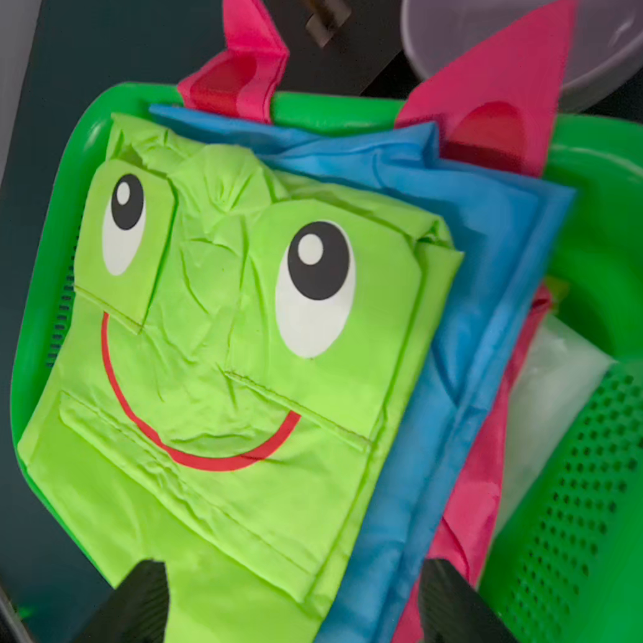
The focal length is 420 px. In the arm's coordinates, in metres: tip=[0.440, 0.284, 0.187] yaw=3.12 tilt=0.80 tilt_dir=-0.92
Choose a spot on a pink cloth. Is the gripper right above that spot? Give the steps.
Pink cloth: pixel (470, 513)
Going straight down, the gripper lands at: (393, 516)
Error right in the picture: about 0.024 m
Error up in the picture: about 0.000 m
Picture right, in the arm's axes = (cos(yaw), sin(yaw)) = (cos(3.12), sin(3.12)) = (-1.000, 0.022)
Picture up, in the arm's axes = (-sin(yaw), cos(yaw)) = (-0.022, -1.000)
Move = error right * picture right + error up * picture up = 0.024 * (-1.000, 0.022) + 0.000 * (-0.022, -1.000) = (-0.024, 0.001) m
Goal = tip + move = (0.440, 0.284) + (-0.024, 0.001) = (0.416, 0.285) m
Distance to move = sqrt((-0.024)^2 + 0.001^2) = 0.024 m
Lined up (within 0.02 m)? 0.024 >= 0.02, so no
